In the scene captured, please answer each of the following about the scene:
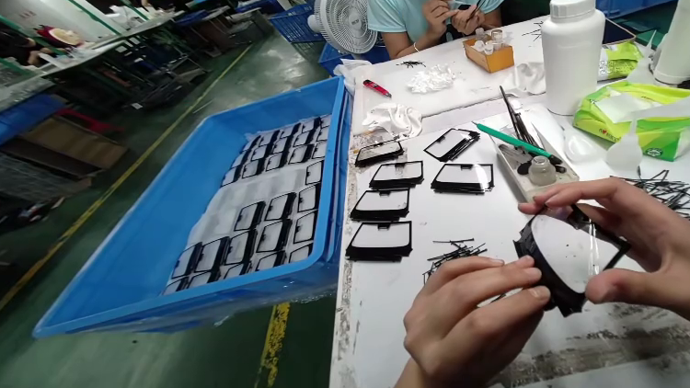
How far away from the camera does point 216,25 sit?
4.872 metres

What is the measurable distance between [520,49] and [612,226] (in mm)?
506

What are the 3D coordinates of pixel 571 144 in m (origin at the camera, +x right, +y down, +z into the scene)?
(0.276, -0.079, 0.293)

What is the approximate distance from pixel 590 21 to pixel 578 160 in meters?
0.205

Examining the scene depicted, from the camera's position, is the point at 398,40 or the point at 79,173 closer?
the point at 398,40

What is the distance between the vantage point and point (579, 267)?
0.234 m

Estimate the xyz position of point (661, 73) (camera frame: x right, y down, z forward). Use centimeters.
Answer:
(42.9, -21.9, 26.4)

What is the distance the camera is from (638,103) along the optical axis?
228 mm

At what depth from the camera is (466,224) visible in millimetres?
324

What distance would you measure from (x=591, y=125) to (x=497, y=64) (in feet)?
0.982

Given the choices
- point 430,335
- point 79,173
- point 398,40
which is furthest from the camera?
point 79,173

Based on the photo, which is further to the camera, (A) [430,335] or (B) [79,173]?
(B) [79,173]

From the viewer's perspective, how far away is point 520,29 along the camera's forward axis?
415 mm

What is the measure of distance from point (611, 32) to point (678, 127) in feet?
1.808

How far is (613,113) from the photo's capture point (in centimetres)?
24.3

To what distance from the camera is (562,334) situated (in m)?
0.217

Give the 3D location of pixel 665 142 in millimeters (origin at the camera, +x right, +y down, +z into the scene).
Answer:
(333, -67, 213)

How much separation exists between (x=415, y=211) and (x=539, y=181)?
0.540ft

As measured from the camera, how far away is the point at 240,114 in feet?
3.236

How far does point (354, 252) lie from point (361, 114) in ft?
1.252

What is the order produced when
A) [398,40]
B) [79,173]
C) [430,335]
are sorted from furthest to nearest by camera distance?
[79,173], [398,40], [430,335]

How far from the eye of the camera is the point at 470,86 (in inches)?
19.57
